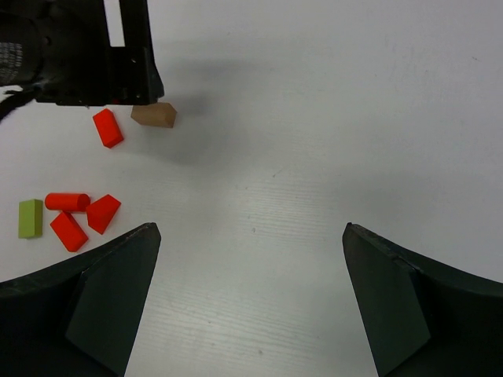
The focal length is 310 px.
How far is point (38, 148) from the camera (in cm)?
44.3
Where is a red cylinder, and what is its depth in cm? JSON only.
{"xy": [65, 202], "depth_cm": 39.1}
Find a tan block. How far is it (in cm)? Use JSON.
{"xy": [159, 114], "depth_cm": 38.5}
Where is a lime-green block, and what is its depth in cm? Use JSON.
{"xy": [30, 208], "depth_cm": 41.1}
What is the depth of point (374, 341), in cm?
11.0
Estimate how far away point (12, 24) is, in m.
0.178
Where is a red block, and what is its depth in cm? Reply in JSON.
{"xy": [65, 227], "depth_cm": 39.5}
